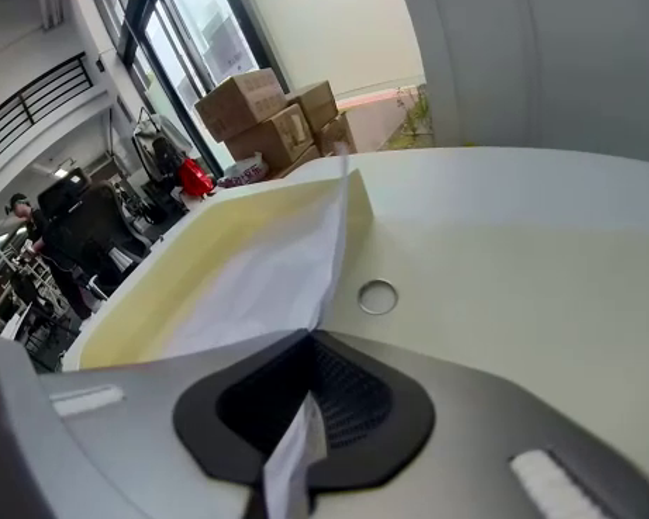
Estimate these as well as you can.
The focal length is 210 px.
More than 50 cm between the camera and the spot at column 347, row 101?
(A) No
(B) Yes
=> (B) Yes
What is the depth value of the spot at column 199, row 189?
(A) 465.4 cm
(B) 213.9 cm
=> (B) 213.9 cm
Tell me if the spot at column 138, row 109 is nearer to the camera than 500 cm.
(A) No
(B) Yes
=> (B) Yes
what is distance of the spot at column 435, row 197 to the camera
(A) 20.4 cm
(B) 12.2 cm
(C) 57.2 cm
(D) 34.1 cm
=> (A) 20.4 cm
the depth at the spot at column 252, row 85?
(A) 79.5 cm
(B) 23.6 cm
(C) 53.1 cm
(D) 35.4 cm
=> (C) 53.1 cm
